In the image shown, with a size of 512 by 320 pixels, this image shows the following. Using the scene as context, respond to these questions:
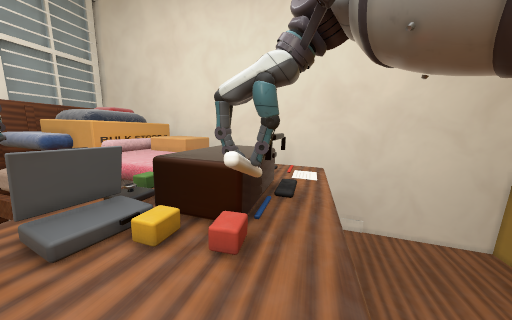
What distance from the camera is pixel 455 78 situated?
4.789 ft

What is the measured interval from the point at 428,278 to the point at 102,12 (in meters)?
4.30

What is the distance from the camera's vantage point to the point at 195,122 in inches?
86.46

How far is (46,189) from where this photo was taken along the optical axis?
438 millimetres

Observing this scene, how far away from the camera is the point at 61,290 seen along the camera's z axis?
301 millimetres

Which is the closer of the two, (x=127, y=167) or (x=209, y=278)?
(x=209, y=278)

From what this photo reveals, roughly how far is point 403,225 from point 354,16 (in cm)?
215.7

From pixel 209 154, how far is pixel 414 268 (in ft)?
5.73

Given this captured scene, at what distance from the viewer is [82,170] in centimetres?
49.1

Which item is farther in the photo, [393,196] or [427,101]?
[393,196]

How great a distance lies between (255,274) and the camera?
347 mm

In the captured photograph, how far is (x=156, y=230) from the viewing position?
0.41 metres

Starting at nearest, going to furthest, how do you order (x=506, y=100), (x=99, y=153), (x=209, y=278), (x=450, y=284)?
(x=209, y=278) < (x=99, y=153) < (x=450, y=284) < (x=506, y=100)

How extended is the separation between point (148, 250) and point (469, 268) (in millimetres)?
2192

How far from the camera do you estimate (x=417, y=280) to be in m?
1.26

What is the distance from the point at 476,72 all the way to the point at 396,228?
2119mm

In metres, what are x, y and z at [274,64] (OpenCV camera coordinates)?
(0.026, -0.137, 0.262)

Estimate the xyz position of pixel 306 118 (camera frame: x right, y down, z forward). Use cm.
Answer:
(50.4, -41.4, 182.8)

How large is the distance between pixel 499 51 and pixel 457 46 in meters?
0.02

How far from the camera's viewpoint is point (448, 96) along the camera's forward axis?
4.885ft

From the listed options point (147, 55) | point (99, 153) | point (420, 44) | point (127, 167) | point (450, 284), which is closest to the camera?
point (420, 44)

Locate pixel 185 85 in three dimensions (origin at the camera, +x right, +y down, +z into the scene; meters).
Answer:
(-0.831, -0.878, 2.159)

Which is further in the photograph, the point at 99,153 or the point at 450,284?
the point at 450,284
